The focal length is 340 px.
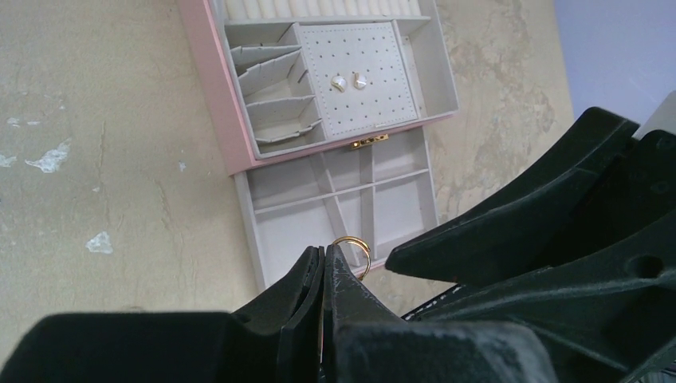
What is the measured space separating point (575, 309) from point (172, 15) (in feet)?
1.14

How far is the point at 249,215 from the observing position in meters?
0.29

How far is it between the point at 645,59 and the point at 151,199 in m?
0.75

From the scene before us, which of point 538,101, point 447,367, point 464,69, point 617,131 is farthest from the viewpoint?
point 538,101

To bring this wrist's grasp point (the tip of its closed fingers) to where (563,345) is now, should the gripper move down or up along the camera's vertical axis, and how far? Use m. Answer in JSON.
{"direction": "down", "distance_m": 0.032}

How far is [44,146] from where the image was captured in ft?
0.81

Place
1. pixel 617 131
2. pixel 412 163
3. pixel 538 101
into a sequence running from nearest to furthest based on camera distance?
pixel 617 131 < pixel 412 163 < pixel 538 101

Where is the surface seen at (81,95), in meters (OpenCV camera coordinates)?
(-0.199, -0.076, 0.258)

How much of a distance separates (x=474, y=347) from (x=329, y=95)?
0.27 metres

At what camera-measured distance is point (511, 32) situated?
557mm

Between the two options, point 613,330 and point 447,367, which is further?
point 613,330

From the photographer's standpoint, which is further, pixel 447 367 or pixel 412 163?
pixel 412 163

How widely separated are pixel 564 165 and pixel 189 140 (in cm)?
27.7

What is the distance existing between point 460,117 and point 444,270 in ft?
1.20

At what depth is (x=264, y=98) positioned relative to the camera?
28.9cm

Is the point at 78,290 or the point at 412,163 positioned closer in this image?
the point at 78,290

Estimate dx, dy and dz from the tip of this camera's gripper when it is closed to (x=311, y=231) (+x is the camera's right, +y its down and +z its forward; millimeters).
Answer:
(-24, 12, 198)

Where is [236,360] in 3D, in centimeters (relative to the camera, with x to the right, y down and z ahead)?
(-1.2, 1.8, 3.7)

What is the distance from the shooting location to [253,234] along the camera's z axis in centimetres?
29.4

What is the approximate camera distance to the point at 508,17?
554 millimetres

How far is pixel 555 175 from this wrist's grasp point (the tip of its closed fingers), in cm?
10.7

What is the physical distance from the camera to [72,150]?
254 millimetres

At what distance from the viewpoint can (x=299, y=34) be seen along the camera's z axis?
27.2cm

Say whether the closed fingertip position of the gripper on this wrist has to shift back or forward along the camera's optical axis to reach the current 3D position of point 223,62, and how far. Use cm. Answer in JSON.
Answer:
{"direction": "forward", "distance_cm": 8.9}

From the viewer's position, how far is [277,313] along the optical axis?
0.246ft

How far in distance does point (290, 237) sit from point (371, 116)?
0.14 metres

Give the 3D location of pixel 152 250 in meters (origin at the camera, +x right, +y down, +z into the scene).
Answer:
(-0.156, 0.045, 0.278)
